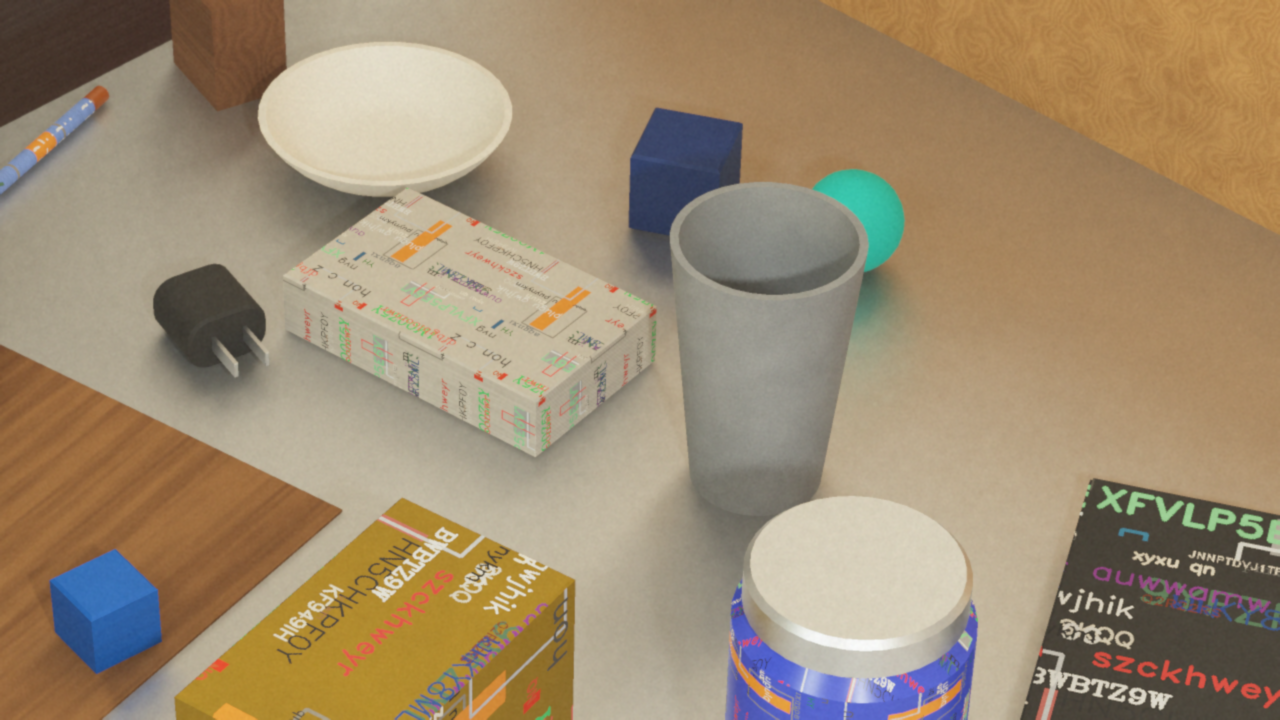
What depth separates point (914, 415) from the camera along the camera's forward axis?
1.303 meters

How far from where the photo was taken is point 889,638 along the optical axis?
40.38 inches

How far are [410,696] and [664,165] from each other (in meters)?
0.349

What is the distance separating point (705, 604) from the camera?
1.220 m

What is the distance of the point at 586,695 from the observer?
3.884 feet

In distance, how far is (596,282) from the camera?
1317 mm

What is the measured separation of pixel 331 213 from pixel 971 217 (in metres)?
0.251

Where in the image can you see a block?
(680, 165)

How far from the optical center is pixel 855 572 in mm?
1048

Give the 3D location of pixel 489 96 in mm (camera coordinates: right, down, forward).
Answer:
(-60, -106, 1427)

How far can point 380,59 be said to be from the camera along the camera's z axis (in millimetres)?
1447

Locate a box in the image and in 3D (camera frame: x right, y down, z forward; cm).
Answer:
(470, 320), at (-6.2, -1.4, 129.8)

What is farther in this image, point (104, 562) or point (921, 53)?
point (921, 53)

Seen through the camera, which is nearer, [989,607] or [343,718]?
[343,718]

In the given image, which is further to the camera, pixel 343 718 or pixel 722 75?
pixel 722 75

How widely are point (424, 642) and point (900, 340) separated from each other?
12.18 inches

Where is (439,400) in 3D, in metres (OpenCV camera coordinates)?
(-0.073, 0.015, 1.296)

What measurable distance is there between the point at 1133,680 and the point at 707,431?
0.176 m

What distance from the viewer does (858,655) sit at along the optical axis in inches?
40.38
